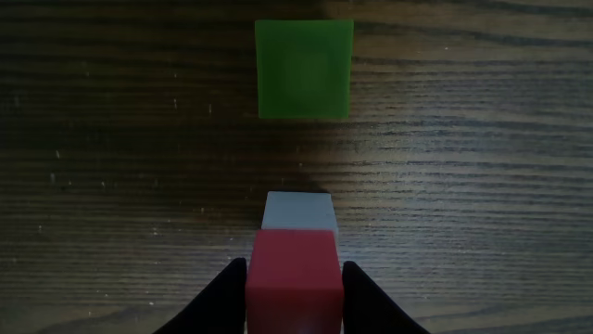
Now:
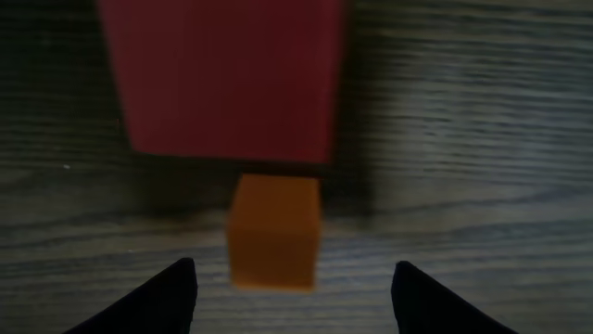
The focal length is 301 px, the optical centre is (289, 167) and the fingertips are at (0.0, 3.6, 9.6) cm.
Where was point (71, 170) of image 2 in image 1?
[154, 305]
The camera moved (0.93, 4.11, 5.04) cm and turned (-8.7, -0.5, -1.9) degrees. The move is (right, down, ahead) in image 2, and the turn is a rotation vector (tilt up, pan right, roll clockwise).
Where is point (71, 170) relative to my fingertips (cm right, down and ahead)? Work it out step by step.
Same point in image 1: (154, 305)
Lens distortion: small
Corrected for the turn = (154, 305) rotated by (8.7, 0.5, 1.9) degrees = (161, 248)
Disparity in x = 161 − 71 = 90 px
Pixels from centre = 161 − 289 = -128 px
Depth = (focal length × move right − pixels from centre × move ahead) ÷ disparity = (301 × 0.93 − (-128) × 5.04) ÷ 90 = (279.93 − (-645.12)) ÷ 90 = 925.05 ÷ 90 = 10.3 cm
Right of the camera = (x − centre x) × depth ÷ focal length = (71 − 289) × 10.3 ÷ 301 = -7.5 cm
Down from the camera = (y − centre y) × depth ÷ focal length = (170 − 167) × 10.3 ÷ 301 = 0.1 cm
Offset = (right, down, depth) − fingertips = (-7.5, 0.1, 10.3) − (0.0, 3.6, 9.6) = (-7.5, -3.5, 0.7) cm
Between the fingers? no
